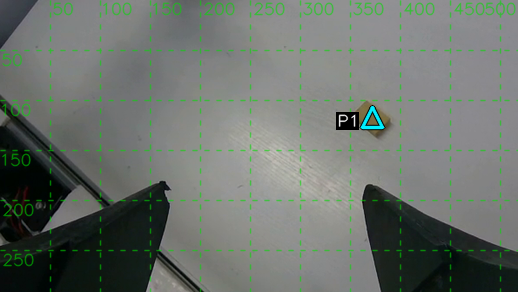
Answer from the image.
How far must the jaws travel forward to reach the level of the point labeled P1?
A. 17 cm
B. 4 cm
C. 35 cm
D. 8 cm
A.
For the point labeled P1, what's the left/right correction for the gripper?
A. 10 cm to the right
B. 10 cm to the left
A.
